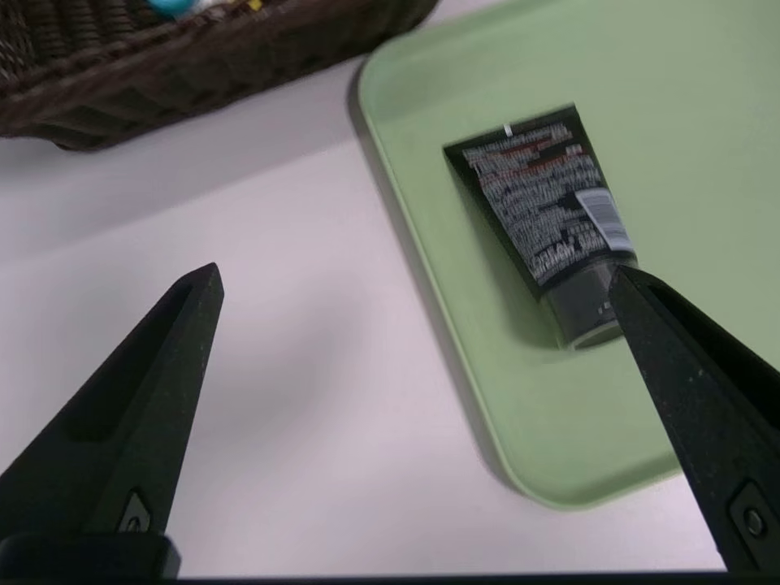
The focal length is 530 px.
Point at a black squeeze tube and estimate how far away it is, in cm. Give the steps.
Location: (528, 169)
Opposite edges: (508, 124), (597, 344)
Size in the image = sqrt((597 - 508)^2 + (344 - 124)^2) = 237 px
True size ≈ 12.9 cm
Distance = focal length * true size / size in the image = 530 * 12.9 / 237 = 28.8 cm
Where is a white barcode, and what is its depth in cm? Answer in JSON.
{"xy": [593, 197], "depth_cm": 25.1}
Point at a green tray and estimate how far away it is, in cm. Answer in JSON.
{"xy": [734, 92], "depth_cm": 29.0}
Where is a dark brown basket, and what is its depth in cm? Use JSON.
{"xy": [70, 71], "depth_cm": 20.8}
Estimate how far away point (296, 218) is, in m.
0.297
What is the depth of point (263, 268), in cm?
29.3
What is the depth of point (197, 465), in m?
0.274
